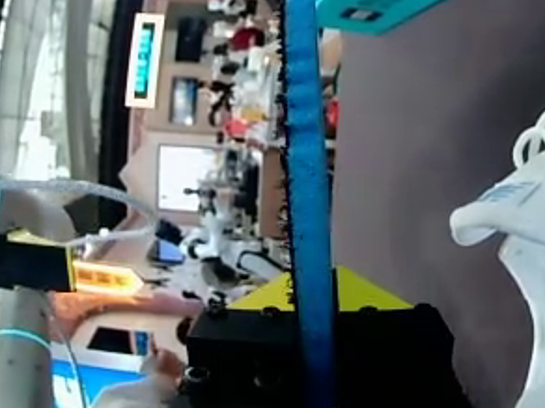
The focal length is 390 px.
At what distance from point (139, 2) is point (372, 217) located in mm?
7007

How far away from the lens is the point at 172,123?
6.776 metres

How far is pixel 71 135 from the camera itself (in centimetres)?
639.7

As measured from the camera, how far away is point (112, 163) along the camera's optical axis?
7.111 m

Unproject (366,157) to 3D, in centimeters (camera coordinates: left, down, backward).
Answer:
(-17.0, -8.3, -69.2)

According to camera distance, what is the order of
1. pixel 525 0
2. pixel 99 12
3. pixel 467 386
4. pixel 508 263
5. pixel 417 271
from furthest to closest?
pixel 99 12
pixel 417 271
pixel 467 386
pixel 525 0
pixel 508 263

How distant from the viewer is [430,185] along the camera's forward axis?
0.467m

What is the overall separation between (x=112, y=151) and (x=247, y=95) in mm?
5049

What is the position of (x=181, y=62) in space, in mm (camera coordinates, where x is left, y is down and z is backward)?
(1645, -2425, -6484)

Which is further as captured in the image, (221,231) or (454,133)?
(221,231)

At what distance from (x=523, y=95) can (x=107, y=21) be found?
7.426m

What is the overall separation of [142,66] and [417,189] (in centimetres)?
701.2

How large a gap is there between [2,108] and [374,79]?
666.6cm

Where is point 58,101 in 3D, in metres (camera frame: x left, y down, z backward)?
(3.799, -1.586, -6.011)

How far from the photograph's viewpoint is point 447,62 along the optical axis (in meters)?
0.412

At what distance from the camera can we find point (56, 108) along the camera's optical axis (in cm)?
606.3

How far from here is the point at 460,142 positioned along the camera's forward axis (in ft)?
1.304

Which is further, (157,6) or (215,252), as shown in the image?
(157,6)

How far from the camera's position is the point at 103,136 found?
6.959m

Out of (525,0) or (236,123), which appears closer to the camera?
(525,0)

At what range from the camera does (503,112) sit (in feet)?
1.046

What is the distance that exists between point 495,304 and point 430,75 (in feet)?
0.978

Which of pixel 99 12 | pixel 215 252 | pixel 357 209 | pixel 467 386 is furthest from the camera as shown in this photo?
pixel 99 12
